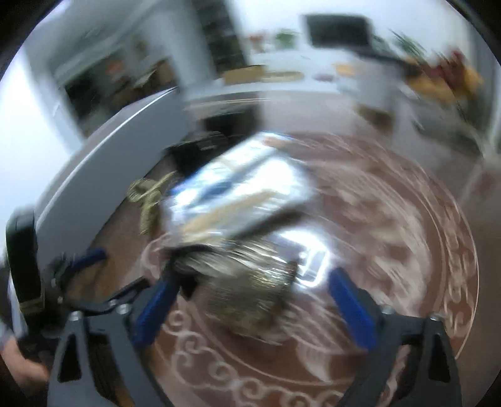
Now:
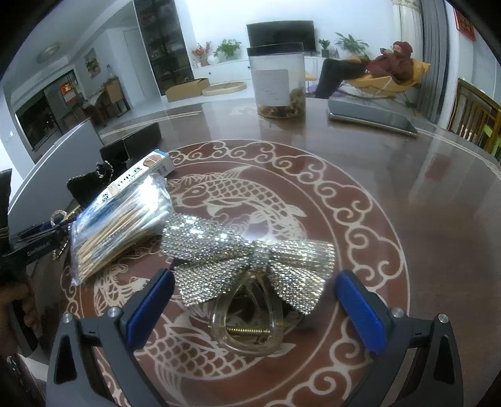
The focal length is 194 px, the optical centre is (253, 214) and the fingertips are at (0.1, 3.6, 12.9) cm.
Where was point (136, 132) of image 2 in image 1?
[239, 110]
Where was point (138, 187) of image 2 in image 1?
[266, 166]
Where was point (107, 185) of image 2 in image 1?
[213, 158]
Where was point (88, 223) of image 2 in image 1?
[200, 196]
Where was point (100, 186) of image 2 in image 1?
[202, 158]
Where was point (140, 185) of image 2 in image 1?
[267, 164]
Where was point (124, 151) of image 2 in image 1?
[229, 127]
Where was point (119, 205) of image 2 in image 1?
[244, 181]
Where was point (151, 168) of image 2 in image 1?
[277, 149]
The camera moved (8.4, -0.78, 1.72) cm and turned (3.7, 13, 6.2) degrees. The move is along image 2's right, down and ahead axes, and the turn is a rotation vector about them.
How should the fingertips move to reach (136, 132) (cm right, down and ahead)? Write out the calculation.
Match in image 1: (239, 110)
Lens distortion: too large to triangulate
Estimated depth ≈ 22.9 cm
Right of the camera ≈ -17.2 cm
Down from the camera ≈ -12.1 cm
Offset = (right, down, depth) - fingertips = (-17.2, -12.1, 22.9) - (0.1, 3.6, 12.9) = (-17.3, -15.7, 10.0) cm
Would closing now pinch that exact spot? no
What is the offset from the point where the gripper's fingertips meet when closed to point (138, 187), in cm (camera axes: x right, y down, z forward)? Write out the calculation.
Match in image 1: (266, 166)
Lens distortion: too large to triangulate
Estimated depth ≈ 16.2 cm
Right of the camera ≈ -11.1 cm
Down from the camera ≈ -2.6 cm
Offset = (right, down, depth) - fingertips = (-11.1, -2.6, 16.2) - (0.1, 3.6, 12.9) = (-11.2, -6.2, 3.3) cm
Would closing now pinch that exact spot? no
